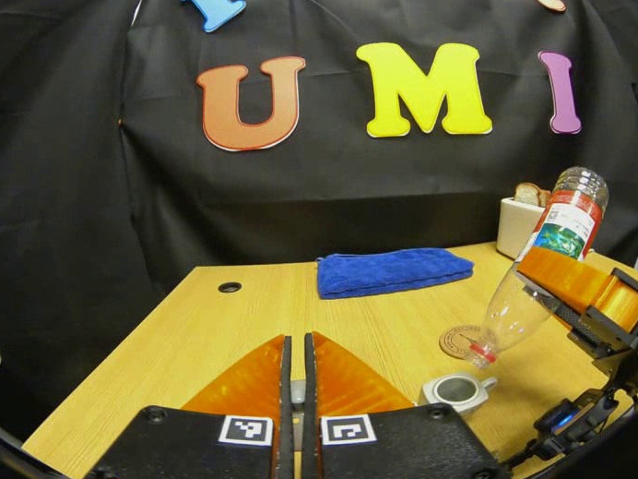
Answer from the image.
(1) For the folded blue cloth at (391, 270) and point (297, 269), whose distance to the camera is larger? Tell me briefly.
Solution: The more distant is point (297, 269).
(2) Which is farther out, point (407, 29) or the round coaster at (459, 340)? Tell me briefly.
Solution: Looks like point (407, 29).
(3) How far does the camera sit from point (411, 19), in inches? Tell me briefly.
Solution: It's about 22.7 inches away.
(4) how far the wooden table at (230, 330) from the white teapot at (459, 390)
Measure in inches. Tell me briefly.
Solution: They're about 13.9 inches apart.
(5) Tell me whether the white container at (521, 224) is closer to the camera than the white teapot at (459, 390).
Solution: No
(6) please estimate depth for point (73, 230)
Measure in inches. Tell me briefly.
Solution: It's about 21.5 inches away.
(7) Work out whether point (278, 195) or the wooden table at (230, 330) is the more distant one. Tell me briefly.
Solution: Looks like point (278, 195).
